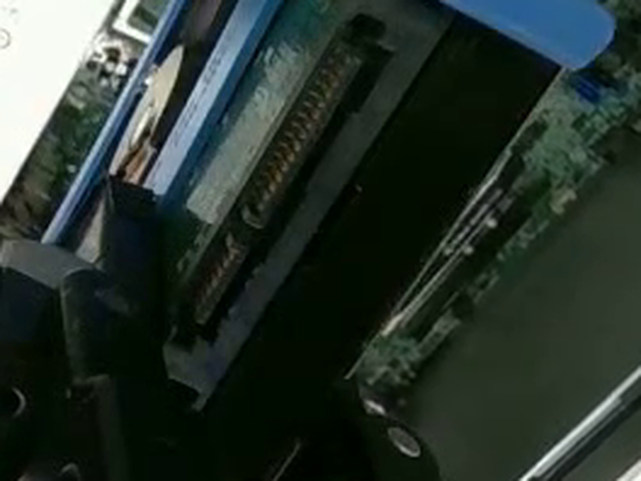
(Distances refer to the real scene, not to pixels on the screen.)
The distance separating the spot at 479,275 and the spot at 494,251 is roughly 1.6 centimeters.
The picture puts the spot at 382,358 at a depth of 54.4 centimeters.
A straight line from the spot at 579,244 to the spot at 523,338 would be 5.2 centimeters long.
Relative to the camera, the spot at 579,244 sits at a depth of 48.6 centimeters.
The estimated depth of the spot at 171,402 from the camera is 9.5 centimeters.
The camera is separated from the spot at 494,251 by 52.2 centimeters.
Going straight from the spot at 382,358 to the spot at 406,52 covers 44.6 centimeters.
